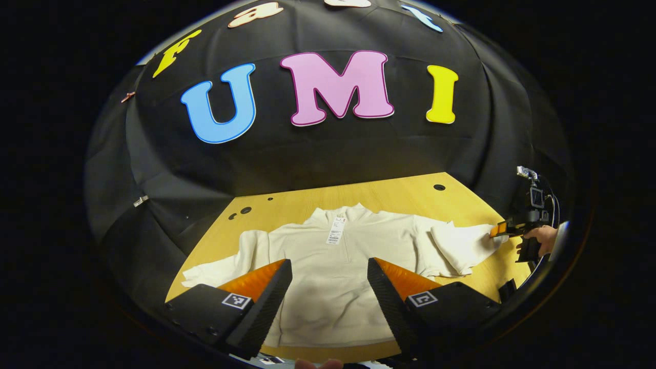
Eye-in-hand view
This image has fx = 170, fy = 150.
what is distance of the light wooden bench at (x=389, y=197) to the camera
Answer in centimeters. 60.2 cm.
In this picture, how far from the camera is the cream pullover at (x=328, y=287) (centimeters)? 29.6 cm.
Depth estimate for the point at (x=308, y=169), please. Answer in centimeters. 65.7 cm.
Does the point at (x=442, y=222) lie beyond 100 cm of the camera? No.
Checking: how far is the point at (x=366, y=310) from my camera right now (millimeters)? 209 mm.
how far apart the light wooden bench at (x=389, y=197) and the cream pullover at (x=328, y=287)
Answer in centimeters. 43.6 cm.
